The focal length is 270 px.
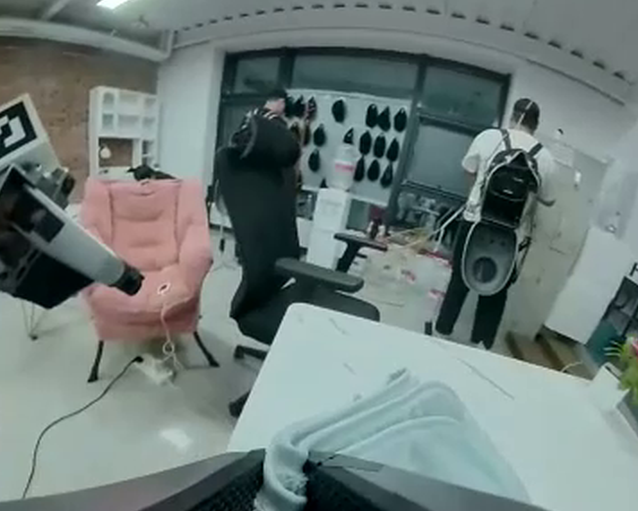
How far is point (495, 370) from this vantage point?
0.382 meters

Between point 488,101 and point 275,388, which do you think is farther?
point 488,101

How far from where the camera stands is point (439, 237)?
9.482ft

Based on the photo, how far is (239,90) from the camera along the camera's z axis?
3610 mm

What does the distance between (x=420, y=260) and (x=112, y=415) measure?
267.8cm

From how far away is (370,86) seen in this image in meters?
3.076

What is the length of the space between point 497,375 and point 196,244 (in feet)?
3.988

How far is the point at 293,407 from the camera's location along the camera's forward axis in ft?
0.756

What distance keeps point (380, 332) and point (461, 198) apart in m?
3.021

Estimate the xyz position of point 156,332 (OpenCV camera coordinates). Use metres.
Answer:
(-0.710, 0.314, 1.022)

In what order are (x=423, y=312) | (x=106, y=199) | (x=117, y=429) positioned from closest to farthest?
(x=117, y=429)
(x=106, y=199)
(x=423, y=312)

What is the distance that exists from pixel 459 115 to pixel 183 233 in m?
3.041

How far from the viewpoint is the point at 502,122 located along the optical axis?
2552 mm

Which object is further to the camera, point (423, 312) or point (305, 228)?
point (305, 228)

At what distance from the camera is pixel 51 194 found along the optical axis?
0.161 metres

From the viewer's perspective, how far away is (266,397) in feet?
0.771

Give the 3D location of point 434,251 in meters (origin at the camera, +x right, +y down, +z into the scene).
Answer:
(1.221, -0.066, 2.838)

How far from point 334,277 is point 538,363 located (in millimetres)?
2202

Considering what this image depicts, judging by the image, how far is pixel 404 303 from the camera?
2.543 metres

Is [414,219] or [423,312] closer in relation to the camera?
[423,312]

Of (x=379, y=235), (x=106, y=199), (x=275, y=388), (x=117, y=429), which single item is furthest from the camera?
(x=379, y=235)

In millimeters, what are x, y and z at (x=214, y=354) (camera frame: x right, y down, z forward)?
(-557, 512, 1297)
